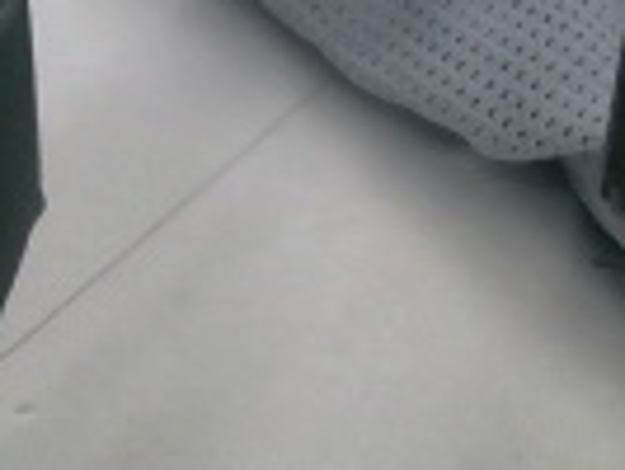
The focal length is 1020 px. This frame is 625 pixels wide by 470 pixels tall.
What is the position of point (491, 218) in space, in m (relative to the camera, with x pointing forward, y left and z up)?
(0.206, -0.035, 0.004)

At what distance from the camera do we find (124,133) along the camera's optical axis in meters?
0.18

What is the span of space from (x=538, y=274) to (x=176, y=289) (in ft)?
0.24

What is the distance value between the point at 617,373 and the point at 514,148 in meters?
0.05

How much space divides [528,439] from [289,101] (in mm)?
77

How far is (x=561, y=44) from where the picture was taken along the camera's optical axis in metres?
0.19

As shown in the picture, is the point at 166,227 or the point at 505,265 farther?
the point at 505,265

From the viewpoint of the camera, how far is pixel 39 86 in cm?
18.3

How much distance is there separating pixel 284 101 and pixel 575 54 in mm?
56

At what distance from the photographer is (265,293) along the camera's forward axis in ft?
0.59

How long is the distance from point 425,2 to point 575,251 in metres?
0.06

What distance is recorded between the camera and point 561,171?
21.7 centimetres

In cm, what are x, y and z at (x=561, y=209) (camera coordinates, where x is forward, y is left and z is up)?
(21.3, -5.1, 0.6)

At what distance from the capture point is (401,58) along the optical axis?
0.20 metres

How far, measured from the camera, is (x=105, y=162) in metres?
0.18

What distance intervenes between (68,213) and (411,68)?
71mm

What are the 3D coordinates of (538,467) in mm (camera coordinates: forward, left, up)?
(185, -39, -40)

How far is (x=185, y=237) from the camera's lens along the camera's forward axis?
0.18 m

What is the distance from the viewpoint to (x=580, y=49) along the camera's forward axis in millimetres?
191
